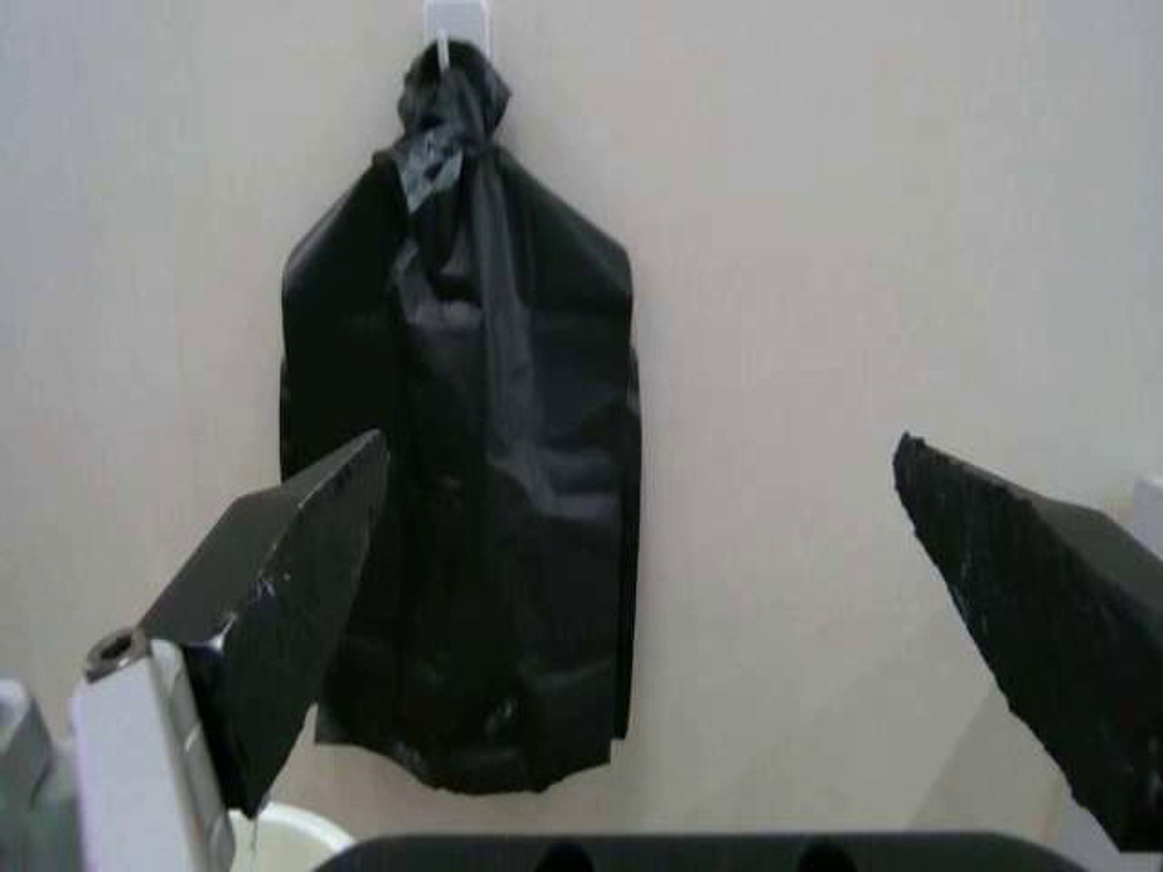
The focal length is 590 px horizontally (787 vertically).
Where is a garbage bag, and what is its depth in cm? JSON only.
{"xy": [458, 304], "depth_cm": 42.5}
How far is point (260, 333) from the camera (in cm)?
51.3
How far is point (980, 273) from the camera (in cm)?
44.3
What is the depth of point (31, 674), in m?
0.611
